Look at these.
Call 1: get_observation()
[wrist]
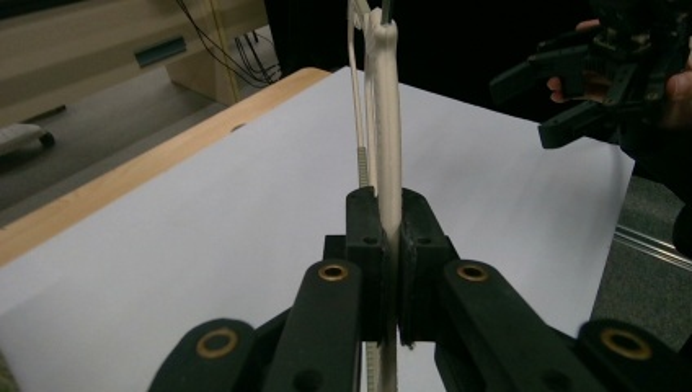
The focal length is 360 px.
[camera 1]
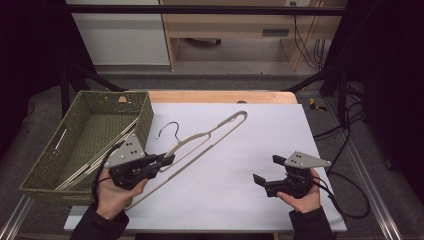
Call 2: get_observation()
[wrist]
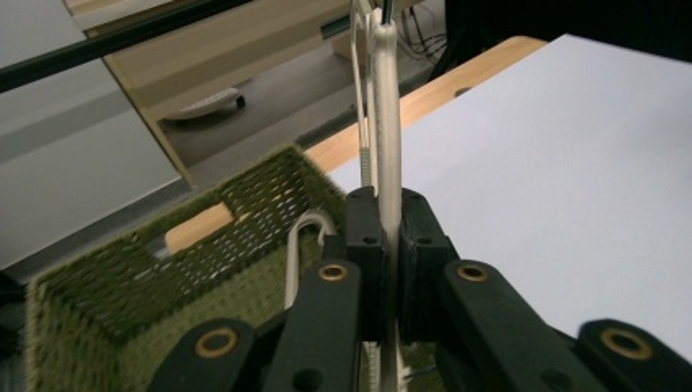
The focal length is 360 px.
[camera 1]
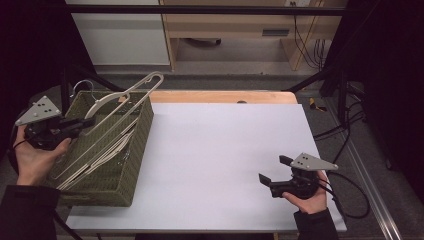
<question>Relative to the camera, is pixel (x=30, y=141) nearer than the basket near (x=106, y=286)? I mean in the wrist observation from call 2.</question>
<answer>no</answer>
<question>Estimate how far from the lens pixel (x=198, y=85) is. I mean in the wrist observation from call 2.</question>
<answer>about 1.37 metres</answer>
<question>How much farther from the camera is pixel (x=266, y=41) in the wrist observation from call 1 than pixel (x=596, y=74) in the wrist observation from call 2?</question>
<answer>1.44 metres</answer>
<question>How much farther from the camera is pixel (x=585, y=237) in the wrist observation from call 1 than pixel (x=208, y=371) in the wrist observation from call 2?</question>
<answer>0.32 metres</answer>
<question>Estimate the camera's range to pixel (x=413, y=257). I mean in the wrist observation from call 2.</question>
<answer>about 0.08 metres</answer>
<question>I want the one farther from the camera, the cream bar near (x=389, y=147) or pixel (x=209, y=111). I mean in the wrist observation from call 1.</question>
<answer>pixel (x=209, y=111)</answer>
